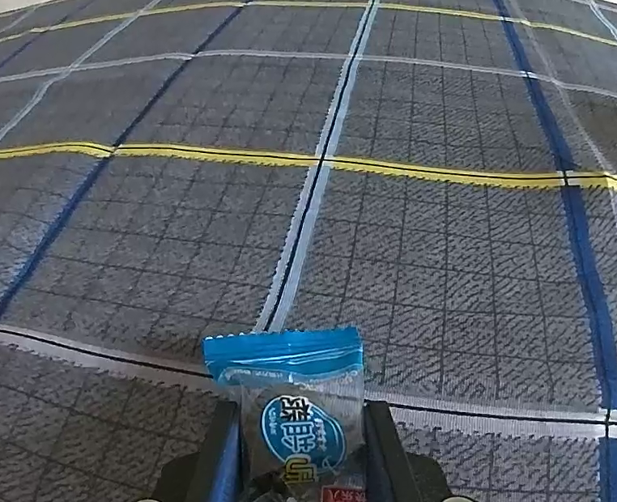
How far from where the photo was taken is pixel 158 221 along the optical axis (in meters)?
0.190

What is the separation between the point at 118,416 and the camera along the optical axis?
131 millimetres

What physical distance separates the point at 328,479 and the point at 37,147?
0.234m

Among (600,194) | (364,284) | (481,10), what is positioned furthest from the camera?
(481,10)

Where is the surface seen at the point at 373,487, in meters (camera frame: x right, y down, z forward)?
(0.014, 0.049, 0.095)

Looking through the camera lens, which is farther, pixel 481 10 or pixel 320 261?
pixel 481 10

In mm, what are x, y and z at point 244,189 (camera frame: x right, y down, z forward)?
(-25, -25, 199)

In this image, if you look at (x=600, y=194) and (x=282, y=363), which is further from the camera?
(x=600, y=194)

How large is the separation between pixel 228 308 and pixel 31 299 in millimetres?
78

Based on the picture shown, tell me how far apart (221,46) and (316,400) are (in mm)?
267

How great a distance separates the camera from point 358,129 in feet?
0.738

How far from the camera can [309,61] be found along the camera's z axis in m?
0.281

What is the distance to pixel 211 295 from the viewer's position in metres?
0.162

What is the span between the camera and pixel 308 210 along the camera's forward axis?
0.616ft

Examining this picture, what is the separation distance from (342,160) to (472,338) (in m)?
0.098

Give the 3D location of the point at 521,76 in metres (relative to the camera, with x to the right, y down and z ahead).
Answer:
(0.124, -0.104, 0.262)

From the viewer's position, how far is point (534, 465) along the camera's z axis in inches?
4.44

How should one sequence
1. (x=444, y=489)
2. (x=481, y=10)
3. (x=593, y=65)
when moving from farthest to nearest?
(x=481, y=10) > (x=593, y=65) > (x=444, y=489)

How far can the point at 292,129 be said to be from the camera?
0.228 meters

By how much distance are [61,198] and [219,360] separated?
133 mm

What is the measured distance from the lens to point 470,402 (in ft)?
0.421
